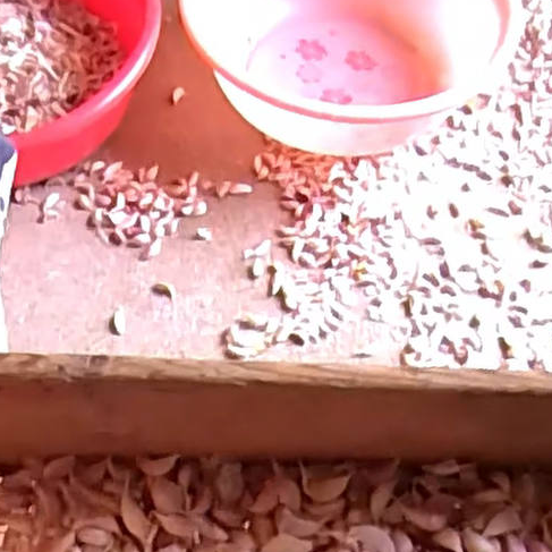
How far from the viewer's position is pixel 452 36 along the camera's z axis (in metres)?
1.021

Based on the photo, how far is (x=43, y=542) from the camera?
39.4 cm

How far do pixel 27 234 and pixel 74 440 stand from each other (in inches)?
20.94

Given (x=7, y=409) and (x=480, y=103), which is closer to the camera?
(x=7, y=409)

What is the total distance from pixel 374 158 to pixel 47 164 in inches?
13.87

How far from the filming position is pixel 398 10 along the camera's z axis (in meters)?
1.046

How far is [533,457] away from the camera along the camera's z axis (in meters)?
0.398

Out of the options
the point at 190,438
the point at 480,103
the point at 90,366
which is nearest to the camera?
the point at 90,366

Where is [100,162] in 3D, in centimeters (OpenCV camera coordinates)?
(-19.5, -12.6, 92.7)

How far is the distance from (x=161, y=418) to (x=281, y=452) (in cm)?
6.3

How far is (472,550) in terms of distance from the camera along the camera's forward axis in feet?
1.250

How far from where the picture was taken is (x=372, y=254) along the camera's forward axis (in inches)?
34.39

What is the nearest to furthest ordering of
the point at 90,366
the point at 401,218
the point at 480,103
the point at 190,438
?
the point at 90,366 → the point at 190,438 → the point at 401,218 → the point at 480,103

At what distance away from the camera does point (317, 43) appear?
1.023m

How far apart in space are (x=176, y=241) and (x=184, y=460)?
19.51 inches

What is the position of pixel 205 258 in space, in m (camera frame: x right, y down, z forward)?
(-0.072, -0.017, 0.862)

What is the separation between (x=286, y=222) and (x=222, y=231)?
0.233 feet

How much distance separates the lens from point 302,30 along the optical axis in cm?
103.2

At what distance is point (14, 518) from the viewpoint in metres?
0.404

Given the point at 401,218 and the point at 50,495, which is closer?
the point at 50,495

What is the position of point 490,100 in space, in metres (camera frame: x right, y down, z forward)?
(0.253, -0.208, 1.000)

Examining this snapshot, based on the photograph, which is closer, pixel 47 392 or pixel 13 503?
pixel 47 392

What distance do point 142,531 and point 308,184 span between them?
1.906ft
